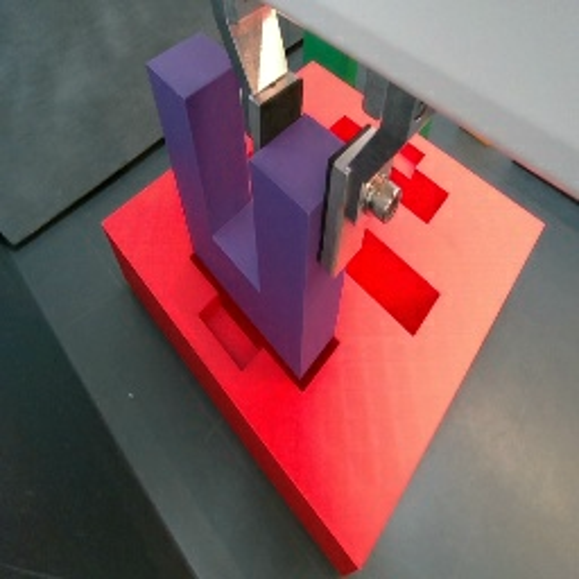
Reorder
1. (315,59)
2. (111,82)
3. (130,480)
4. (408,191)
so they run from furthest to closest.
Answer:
(315,59)
(111,82)
(408,191)
(130,480)

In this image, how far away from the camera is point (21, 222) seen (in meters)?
0.304

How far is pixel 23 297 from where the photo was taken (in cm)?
27.0

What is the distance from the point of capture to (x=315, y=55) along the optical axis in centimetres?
41.5

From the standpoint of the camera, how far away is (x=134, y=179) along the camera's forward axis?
347 mm

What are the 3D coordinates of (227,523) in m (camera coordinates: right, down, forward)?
(-0.034, 0.107, 0.217)

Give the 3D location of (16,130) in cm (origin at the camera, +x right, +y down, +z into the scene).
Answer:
(-22.6, -10.4, 29.8)

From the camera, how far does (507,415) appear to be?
0.250 m

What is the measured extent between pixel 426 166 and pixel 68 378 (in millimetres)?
293

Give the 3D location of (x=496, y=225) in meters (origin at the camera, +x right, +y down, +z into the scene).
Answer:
(0.156, -0.037, 0.257)

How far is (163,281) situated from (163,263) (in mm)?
11

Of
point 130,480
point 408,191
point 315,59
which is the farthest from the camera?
point 315,59

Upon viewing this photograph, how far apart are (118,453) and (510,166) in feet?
1.350

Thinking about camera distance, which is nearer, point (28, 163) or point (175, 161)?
point (175, 161)

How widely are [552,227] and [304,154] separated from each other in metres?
0.313

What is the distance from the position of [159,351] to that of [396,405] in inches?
6.77

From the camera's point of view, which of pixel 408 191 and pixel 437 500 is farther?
pixel 408 191

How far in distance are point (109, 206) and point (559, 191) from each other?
1.448 ft

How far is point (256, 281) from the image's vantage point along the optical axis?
0.196 meters

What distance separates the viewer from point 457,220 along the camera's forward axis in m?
0.258

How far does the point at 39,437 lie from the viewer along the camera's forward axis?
0.177 metres

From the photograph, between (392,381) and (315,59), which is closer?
(392,381)

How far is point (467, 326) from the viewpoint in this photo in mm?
220
